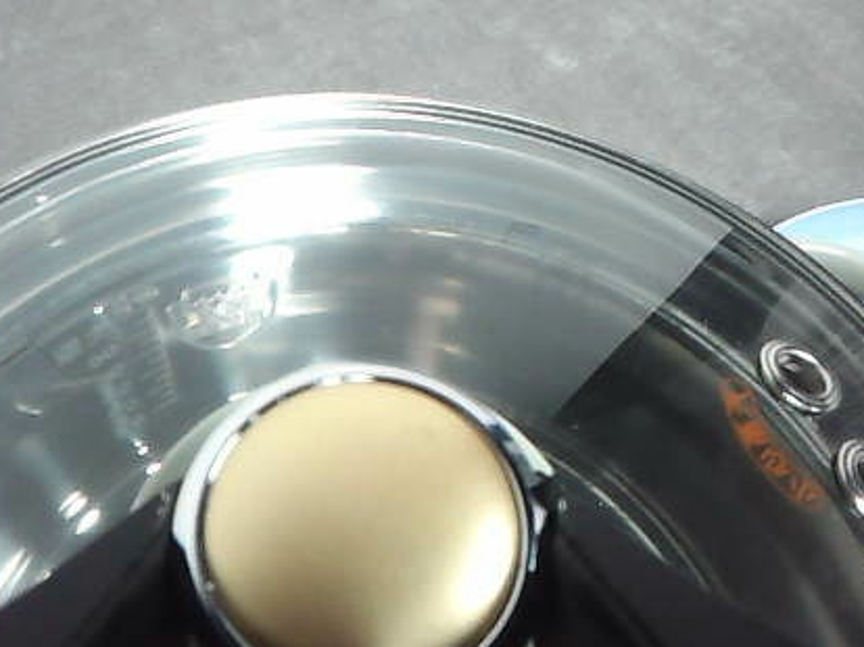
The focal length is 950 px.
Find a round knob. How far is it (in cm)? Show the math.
Position in the image: (366, 516)
Endpoints: (201, 536), (522, 536)
Apparent span = 522 − 201 = 321 px
Actual span ≈ 3.9 cm
Depth = focal length × actual span ÷ apparent span = 950 × 3.9 ÷ 321 = 11.5 cm
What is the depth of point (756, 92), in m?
0.436
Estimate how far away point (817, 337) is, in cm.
17.9
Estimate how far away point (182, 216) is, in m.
0.195
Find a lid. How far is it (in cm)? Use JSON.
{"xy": [412, 332], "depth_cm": 20.5}
